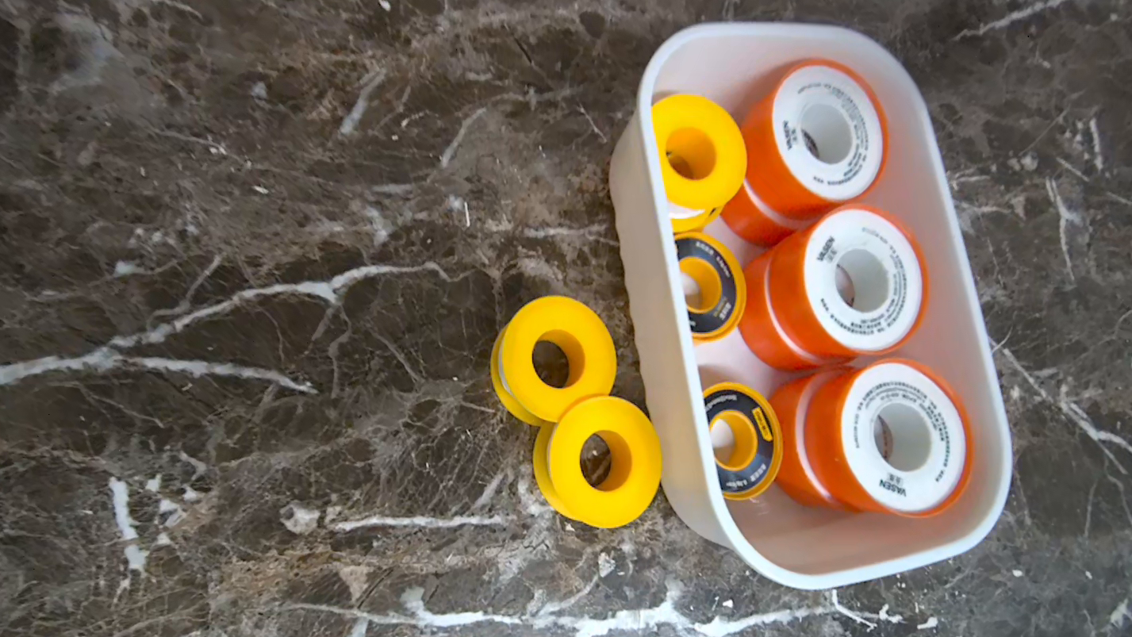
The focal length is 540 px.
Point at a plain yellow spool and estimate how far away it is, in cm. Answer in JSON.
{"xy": [605, 417], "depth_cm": 25.6}
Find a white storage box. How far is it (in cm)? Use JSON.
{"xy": [806, 546], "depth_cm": 26.3}
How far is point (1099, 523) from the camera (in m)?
0.341
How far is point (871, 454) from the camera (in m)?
0.256
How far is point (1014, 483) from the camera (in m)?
0.332
